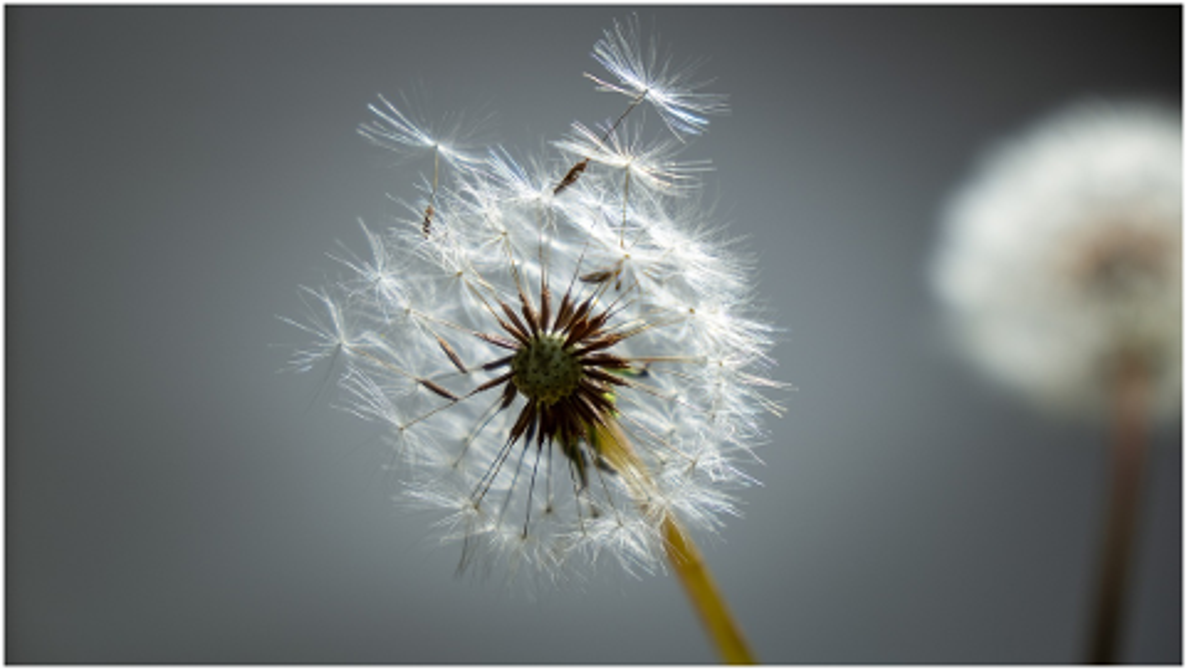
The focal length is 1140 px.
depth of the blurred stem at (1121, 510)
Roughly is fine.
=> Around 12 centimeters
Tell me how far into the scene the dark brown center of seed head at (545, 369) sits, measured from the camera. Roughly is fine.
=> Around 8 centimeters
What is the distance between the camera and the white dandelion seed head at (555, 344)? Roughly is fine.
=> Around 8 centimeters
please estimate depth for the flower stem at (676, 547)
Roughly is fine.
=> Around 9 centimeters
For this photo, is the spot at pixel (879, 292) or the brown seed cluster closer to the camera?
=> The brown seed cluster
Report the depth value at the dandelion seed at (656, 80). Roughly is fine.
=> Around 9 centimeters
